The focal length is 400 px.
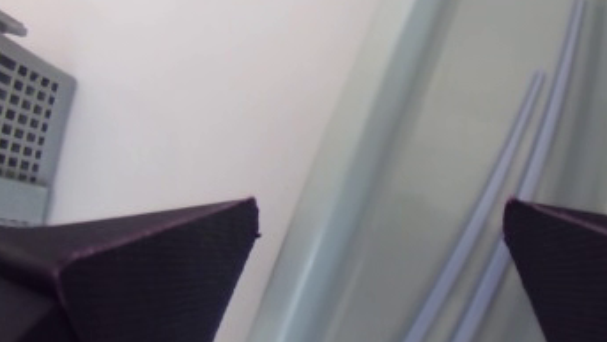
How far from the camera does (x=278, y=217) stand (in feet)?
0.528

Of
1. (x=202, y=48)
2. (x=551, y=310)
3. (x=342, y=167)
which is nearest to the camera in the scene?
(x=551, y=310)

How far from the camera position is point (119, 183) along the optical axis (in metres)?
0.183

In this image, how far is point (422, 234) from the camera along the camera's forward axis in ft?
0.471

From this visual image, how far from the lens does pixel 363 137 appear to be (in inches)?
4.34

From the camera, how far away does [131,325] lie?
0.058 metres

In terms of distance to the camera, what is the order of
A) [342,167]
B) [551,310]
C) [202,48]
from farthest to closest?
[202,48] > [342,167] > [551,310]

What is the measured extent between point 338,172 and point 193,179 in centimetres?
8.6

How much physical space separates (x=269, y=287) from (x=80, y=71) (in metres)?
0.170

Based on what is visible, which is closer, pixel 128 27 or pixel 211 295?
pixel 211 295

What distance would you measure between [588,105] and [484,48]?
49 millimetres

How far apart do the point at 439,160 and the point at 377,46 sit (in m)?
0.058

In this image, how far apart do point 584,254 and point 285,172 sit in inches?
4.69

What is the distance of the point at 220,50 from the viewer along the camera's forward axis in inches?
7.04

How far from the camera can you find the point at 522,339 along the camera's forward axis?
110 mm

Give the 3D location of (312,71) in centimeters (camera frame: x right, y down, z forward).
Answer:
(0.3, -4.1, 16.6)

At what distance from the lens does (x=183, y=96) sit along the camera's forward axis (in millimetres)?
180

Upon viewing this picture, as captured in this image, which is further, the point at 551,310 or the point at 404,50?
the point at 404,50

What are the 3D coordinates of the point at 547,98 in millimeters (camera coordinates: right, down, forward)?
(96, -27, 137)

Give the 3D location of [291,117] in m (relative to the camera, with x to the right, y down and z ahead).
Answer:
(-0.005, -0.022, 0.165)

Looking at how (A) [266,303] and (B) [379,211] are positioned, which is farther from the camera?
(B) [379,211]

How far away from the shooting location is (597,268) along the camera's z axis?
55mm

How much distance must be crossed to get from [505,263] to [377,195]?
55 millimetres
